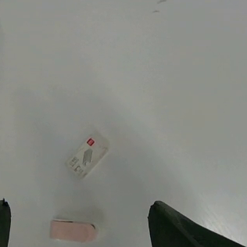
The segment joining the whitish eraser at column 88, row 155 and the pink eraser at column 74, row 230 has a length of 100 mm.
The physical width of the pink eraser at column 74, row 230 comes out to 25 mm.
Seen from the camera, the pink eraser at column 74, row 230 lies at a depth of 379 mm.
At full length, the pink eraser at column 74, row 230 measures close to 61 mm.
